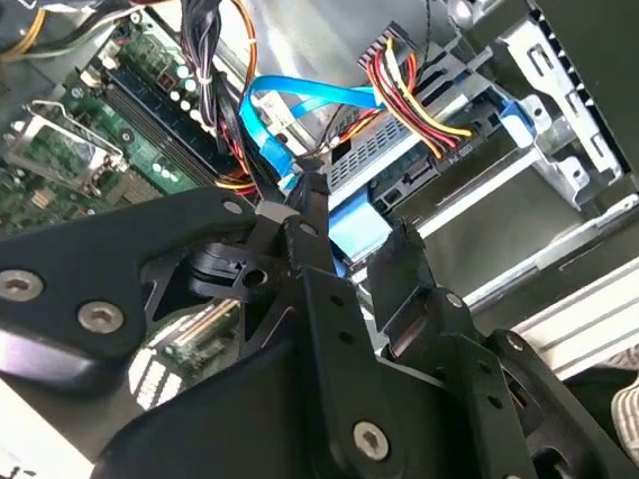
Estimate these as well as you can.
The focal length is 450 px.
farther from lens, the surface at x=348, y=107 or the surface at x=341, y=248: the surface at x=348, y=107
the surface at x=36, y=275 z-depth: 2.6 inches
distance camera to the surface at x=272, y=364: 3.0 inches
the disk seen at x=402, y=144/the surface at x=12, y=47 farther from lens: the surface at x=12, y=47
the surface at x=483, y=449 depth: 2.7 inches
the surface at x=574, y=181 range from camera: 7.8 inches
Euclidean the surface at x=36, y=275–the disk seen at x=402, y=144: 6.5 inches
